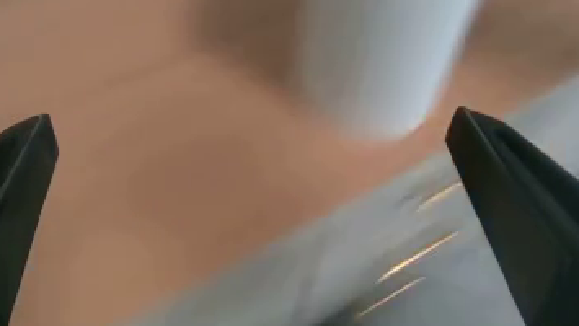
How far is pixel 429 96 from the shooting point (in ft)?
1.61

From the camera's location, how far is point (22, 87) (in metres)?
0.55

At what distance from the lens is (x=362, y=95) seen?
47.4cm

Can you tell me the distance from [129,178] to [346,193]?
207mm

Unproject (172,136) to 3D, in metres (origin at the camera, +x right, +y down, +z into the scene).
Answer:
(-0.121, -0.028, 0.526)

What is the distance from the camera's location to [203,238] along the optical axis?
0.47 meters

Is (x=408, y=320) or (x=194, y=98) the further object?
(x=408, y=320)

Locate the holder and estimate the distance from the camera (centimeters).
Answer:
(388, 17), 39.6 centimeters

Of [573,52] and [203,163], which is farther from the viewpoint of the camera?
[573,52]

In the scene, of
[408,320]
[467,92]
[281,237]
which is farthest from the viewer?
[408,320]

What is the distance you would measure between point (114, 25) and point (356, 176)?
33.8cm

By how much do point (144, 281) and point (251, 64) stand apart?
271 millimetres

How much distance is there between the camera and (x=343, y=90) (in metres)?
0.48

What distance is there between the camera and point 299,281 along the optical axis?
64.4cm

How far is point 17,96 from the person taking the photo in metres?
0.54

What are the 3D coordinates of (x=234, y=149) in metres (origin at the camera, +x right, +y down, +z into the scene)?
(-0.057, -0.015, 0.523)

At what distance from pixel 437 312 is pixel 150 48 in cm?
61.9

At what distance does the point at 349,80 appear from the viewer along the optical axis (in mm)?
467
